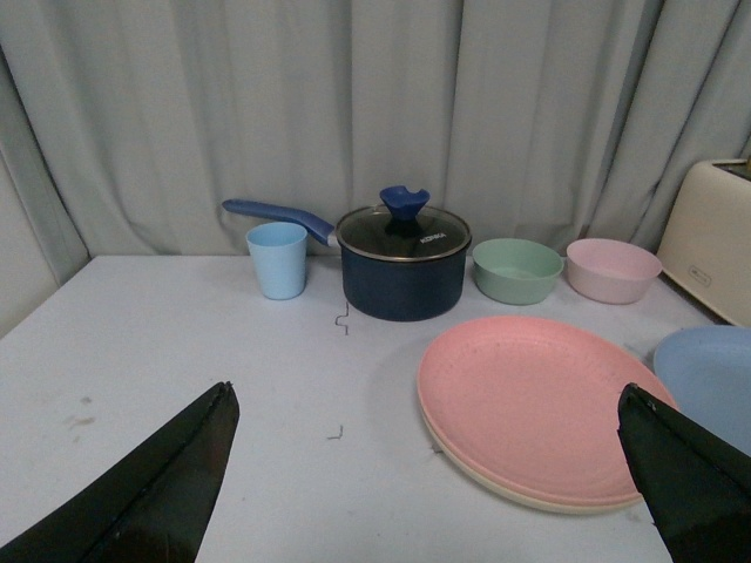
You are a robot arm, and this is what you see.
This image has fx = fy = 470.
**Question:** How far should I advance the hand so its fingertips are level with the pink plate at [520, 392]?
**Answer:** 26.8 centimetres.

**Question:** Looking at the image, is the pink plate at [520, 392] situated on the gripper's left or right?
**Answer:** Right.

